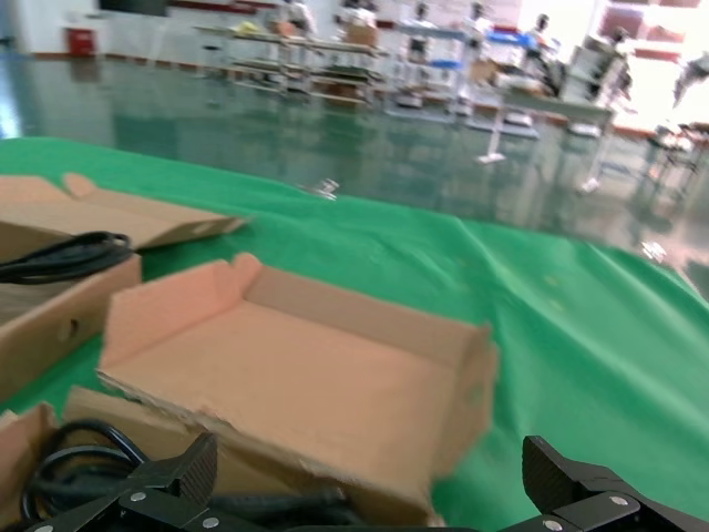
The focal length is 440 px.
I'm trying to figure out how much farther back the point at (525,106) is than the point at (141,368). Any idea? Round it. Answer in a sentence.
Answer:
The point at (525,106) is farther from the camera than the point at (141,368) by 255 centimetres.
Tell me if the point at (383,407) is farther away than the point at (67,27).
Answer:
No.
distance from the point at (525,106) to the point at (30,247)? Round it. Answer in a sentence.
Answer:
Taking depth into account, the point at (525,106) and the point at (30,247) are 301 centimetres apart.
How far does the camera sit from the point at (30,247)? Round it. Answer in a sentence.
Answer:
The point at (30,247) has a depth from the camera of 44 centimetres.
